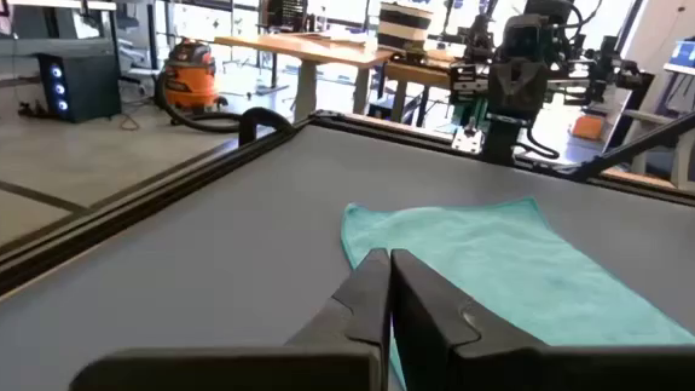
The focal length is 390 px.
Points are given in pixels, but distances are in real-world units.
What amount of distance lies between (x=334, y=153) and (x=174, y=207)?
1.028 ft

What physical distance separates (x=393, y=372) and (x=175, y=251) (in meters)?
0.234

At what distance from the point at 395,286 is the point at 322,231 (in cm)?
36.1

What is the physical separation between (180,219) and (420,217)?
0.280m

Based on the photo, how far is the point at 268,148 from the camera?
0.658m

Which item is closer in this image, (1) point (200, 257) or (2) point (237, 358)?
(2) point (237, 358)

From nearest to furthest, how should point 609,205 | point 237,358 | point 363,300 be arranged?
point 237,358
point 363,300
point 609,205

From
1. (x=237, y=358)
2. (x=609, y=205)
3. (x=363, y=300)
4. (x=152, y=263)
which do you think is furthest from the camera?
(x=609, y=205)

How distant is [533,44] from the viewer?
1.774 ft

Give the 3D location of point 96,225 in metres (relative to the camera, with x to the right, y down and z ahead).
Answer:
(-0.234, 0.028, 0.364)

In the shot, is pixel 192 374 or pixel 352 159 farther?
pixel 352 159

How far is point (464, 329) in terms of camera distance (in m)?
0.062

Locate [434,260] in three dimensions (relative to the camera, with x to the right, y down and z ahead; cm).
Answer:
(9.2, 6.9, 41.2)

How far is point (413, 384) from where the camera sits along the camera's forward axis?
8.0 centimetres

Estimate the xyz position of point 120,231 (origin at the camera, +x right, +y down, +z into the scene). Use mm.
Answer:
(-226, 36, 389)

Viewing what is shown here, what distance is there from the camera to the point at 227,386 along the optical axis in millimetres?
36

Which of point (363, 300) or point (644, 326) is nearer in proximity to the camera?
point (363, 300)

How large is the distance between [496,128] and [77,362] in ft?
2.228

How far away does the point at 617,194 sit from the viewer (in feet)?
2.289

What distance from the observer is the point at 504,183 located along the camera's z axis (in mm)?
666

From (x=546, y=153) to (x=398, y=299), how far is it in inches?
30.56

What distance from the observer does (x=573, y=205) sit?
2.046 feet

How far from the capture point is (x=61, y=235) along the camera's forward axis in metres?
0.343
